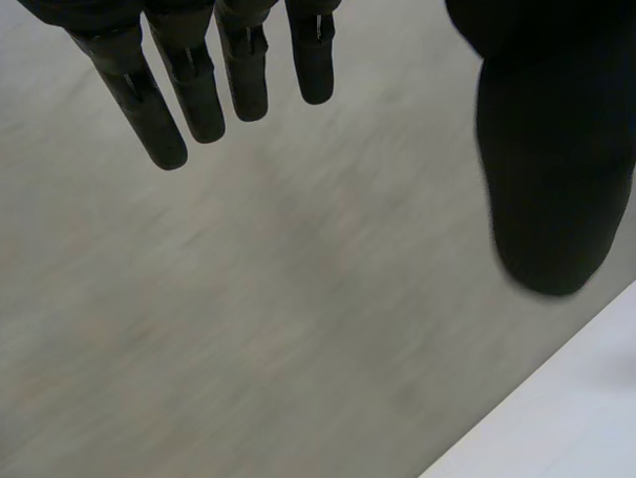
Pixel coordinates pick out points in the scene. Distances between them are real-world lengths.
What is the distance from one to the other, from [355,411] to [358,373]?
0.056 metres

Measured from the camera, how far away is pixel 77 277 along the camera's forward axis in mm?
560

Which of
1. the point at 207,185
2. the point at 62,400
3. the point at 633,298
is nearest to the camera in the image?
the point at 62,400

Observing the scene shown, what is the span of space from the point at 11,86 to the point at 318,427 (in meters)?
0.659

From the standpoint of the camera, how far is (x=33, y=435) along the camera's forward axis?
510 mm

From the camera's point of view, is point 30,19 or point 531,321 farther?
point 531,321

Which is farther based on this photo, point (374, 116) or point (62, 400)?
point (374, 116)

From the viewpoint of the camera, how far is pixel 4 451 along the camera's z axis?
1.640 feet

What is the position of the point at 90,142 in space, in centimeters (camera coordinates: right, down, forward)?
(-33.1, -14.1, 60.0)

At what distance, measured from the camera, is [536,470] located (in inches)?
19.64

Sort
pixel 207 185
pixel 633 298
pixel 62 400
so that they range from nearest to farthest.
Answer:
1. pixel 62 400
2. pixel 207 185
3. pixel 633 298

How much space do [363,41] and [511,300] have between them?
1.811 ft

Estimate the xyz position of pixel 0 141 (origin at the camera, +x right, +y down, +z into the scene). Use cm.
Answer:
(-43.7, -13.4, 56.7)

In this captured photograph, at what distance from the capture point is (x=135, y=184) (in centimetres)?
60.6

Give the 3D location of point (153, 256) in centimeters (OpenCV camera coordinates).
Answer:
(-23.6, 2.6, 59.2)

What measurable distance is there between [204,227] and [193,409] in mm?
258

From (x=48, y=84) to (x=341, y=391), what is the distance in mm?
627

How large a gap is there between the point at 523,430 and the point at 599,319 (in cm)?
31.5

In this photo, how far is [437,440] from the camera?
0.649 metres

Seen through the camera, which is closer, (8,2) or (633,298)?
(8,2)

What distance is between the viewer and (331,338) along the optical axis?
637 mm

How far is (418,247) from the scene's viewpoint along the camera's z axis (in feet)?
2.333

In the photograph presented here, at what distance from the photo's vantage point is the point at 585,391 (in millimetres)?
586
